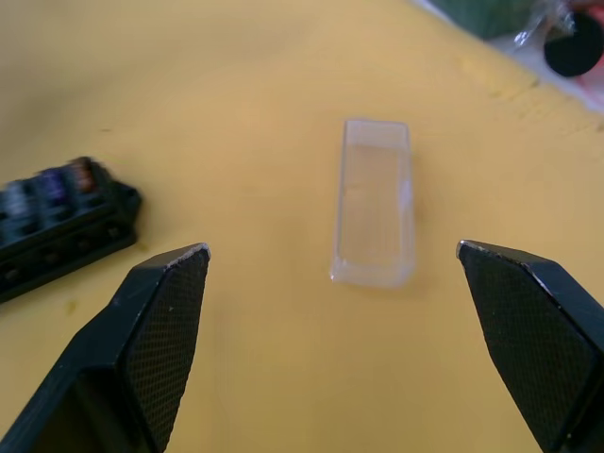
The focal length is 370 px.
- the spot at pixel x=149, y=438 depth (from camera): 6.4 centimetres
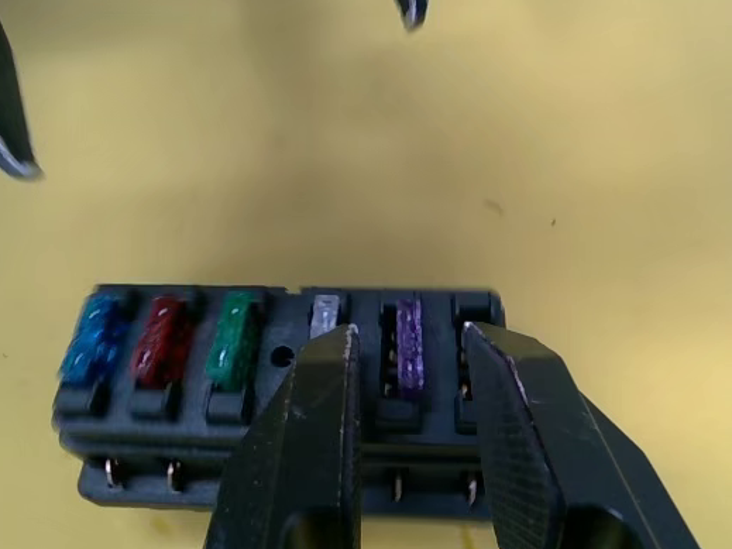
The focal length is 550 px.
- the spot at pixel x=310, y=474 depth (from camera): 6.1 centimetres
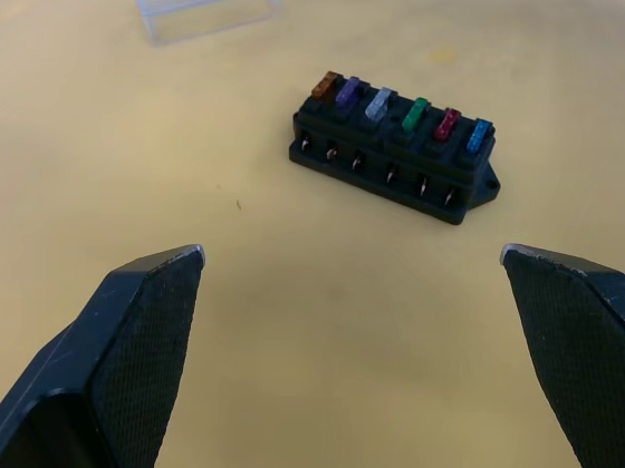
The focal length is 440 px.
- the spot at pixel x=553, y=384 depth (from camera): 8.2 centimetres
